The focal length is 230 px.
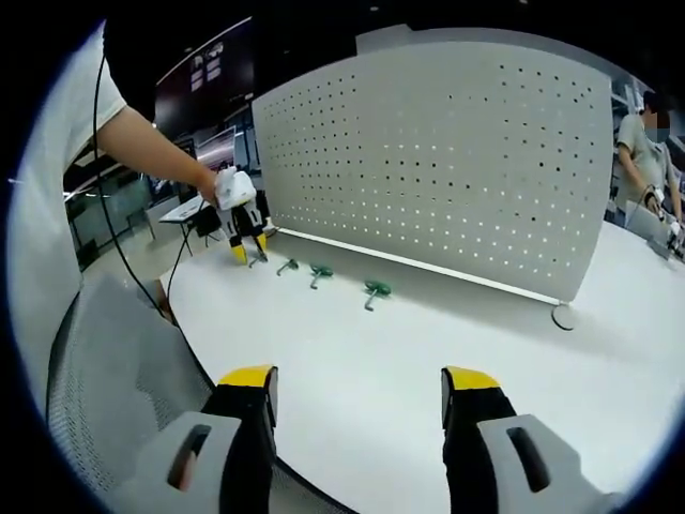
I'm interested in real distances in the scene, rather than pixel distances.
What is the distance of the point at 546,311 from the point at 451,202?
9.10 inches

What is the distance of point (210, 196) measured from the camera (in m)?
0.383

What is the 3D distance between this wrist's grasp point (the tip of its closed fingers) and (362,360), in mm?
126

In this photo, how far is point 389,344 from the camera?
0.847 feet

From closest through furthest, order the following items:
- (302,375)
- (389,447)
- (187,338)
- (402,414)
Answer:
1. (389,447)
2. (402,414)
3. (302,375)
4. (187,338)

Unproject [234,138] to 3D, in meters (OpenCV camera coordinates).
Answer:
(-0.436, -0.455, 0.647)

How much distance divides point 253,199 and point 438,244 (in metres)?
0.379

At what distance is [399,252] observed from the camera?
40.3 cm

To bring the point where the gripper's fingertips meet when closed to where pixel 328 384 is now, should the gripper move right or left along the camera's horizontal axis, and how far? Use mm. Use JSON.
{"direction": "left", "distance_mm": 40}

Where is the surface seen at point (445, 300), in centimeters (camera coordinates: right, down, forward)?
(13.3, 5.4, 31.2)

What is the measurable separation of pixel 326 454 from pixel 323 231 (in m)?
0.427

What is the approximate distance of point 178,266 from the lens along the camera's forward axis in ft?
1.622

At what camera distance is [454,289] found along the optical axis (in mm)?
330

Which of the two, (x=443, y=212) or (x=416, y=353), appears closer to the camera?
(x=416, y=353)

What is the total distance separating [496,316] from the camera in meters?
0.269

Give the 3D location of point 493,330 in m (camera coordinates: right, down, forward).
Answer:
(0.183, 0.088, 0.249)

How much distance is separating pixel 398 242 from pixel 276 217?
1.171ft

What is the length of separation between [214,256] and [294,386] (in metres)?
0.454

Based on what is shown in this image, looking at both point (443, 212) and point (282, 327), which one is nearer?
point (282, 327)

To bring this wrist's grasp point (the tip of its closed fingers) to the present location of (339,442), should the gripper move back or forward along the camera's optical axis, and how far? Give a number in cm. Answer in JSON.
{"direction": "forward", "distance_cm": 3.1}

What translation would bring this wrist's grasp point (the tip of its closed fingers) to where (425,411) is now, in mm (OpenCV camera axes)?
(57, 87, 50)

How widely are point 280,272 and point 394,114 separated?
13.43 inches

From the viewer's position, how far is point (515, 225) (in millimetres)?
258

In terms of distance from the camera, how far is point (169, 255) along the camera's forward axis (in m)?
2.371

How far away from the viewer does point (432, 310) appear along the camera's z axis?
0.981ft

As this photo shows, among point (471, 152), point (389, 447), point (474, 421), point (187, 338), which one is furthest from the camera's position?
point (187, 338)

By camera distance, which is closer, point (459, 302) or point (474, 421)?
point (474, 421)
